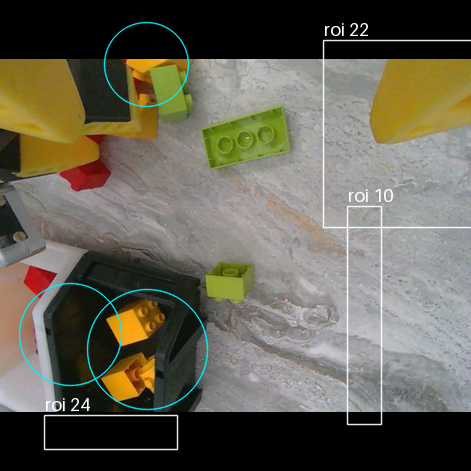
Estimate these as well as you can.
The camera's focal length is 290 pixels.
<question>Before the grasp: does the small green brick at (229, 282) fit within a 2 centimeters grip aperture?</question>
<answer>Nope.</answer>
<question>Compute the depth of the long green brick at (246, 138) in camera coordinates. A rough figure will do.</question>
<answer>The depth is 22 centimeters.</answer>
